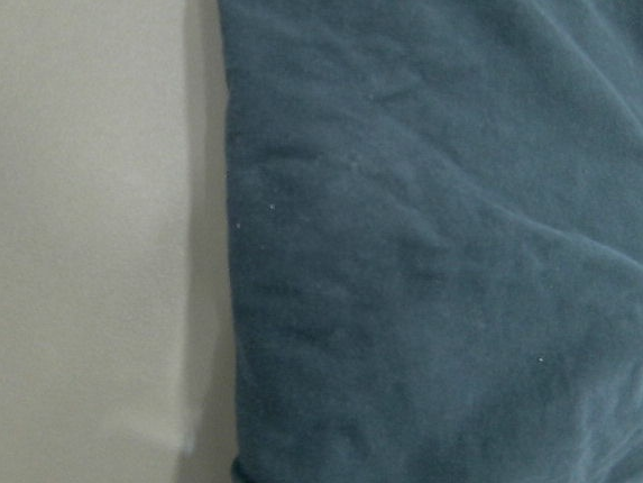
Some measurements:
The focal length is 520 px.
the point at (232, 190) or the point at (447, 434) farther away:
The point at (447, 434)
3D distance between the point at (61, 126) and the point at (172, 121):
2.8 centimetres
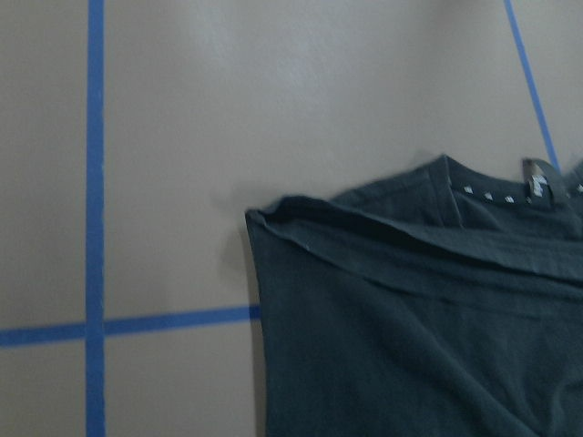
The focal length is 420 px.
the point at (452, 361) or the point at (428, 78) farther away:
The point at (428, 78)
3D distance between the point at (48, 280) and the point at (460, 157):
32.2 centimetres
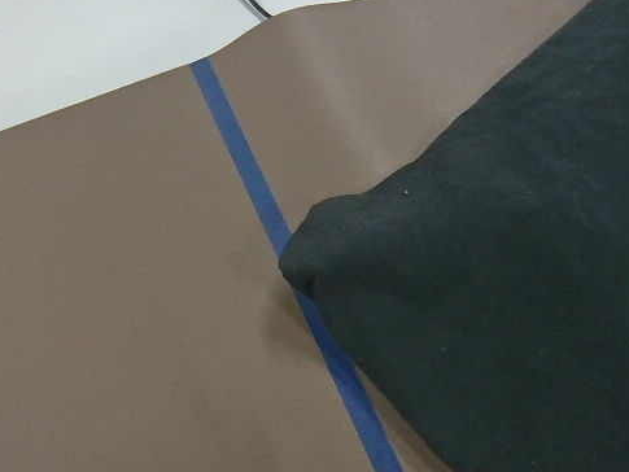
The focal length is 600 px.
the point at (227, 132) or the point at (206, 362) farther away:
The point at (227, 132)
3D distance between the point at (47, 406) and the point at (524, 221):
21.4 centimetres
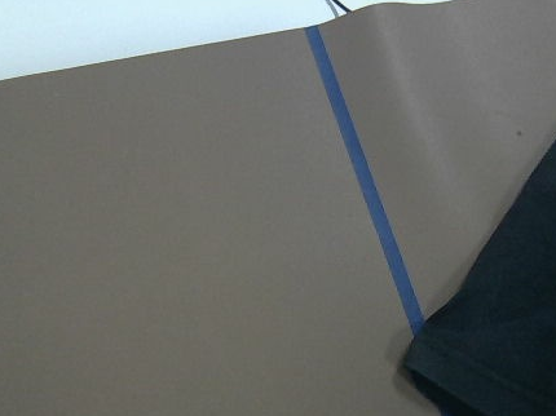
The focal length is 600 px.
3D distance between the point at (52, 229) and the point at (411, 224):
22.3 centimetres
